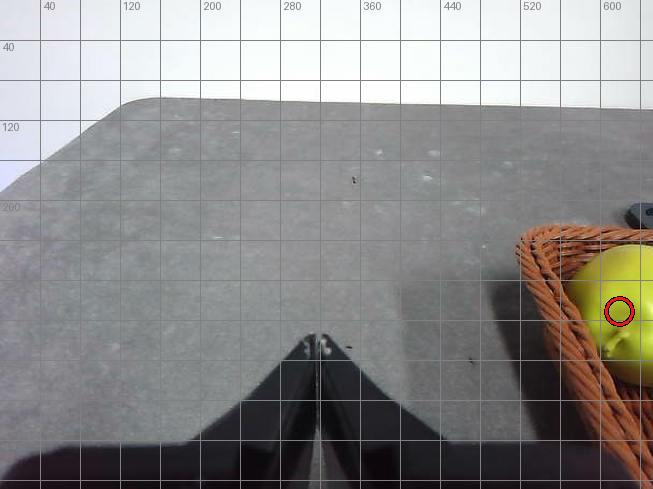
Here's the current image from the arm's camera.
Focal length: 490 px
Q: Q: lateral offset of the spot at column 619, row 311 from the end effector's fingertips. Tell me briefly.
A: Roughly 141 millimetres to the right.
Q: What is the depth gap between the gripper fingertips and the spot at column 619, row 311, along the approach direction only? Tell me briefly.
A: About 90 millimetres.
